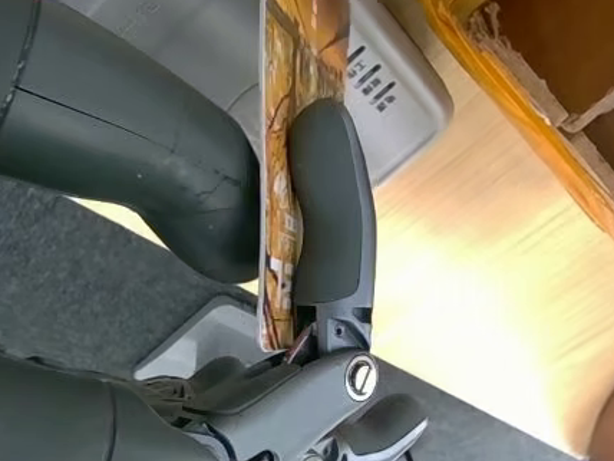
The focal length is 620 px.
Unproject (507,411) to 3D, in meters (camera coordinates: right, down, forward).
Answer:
(0.142, 0.129, 0.435)

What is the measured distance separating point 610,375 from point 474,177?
25.5 cm

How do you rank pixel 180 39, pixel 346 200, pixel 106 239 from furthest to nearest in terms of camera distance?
pixel 106 239 → pixel 180 39 → pixel 346 200

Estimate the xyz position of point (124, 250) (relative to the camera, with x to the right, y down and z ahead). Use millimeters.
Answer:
(-369, 41, 1241)

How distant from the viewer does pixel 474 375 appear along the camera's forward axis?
0.387m

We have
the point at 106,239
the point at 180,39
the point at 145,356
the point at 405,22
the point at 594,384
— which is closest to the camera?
the point at 180,39

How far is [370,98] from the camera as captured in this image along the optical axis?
7.70 inches

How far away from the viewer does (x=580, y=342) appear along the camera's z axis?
0.396m

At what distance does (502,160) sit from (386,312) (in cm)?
9.6

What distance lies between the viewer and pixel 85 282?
1.268m

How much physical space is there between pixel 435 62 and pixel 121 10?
0.384 feet

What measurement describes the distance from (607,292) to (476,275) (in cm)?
10.3

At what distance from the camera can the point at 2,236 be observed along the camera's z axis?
112.6 cm

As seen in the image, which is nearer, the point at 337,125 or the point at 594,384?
the point at 337,125

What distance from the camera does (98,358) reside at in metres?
1.440

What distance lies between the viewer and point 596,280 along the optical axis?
1.162 ft

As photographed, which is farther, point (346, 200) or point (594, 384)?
point (594, 384)

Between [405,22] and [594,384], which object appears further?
[594,384]

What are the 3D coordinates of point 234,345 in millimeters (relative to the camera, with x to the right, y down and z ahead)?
(-173, 274, 1458)

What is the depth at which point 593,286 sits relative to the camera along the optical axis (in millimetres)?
358

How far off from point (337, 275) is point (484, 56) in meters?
0.061

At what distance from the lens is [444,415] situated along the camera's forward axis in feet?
7.193
